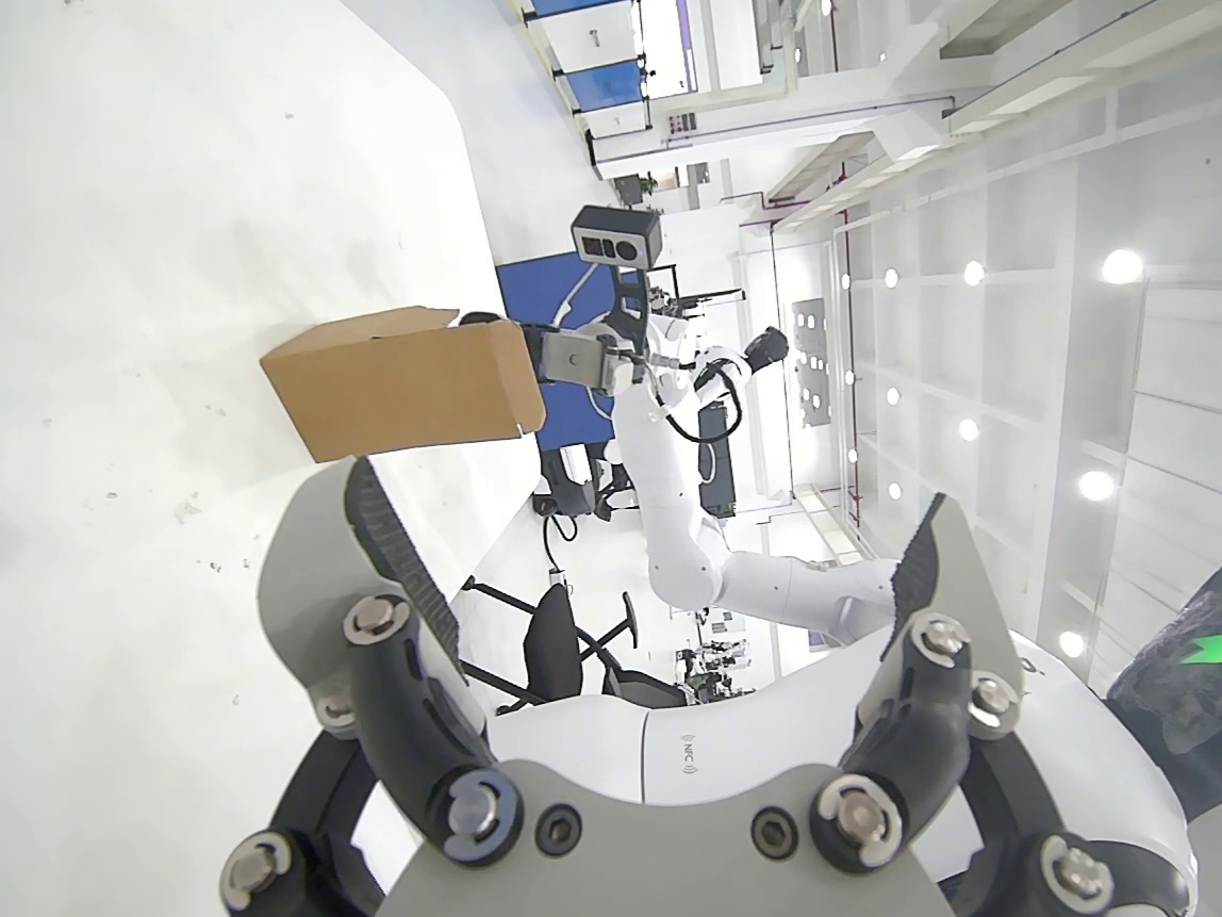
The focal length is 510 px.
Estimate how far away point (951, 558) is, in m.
0.100
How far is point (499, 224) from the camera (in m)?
3.171
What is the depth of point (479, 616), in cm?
215.2
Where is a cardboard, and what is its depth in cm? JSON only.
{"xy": [390, 379], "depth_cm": 33.6}
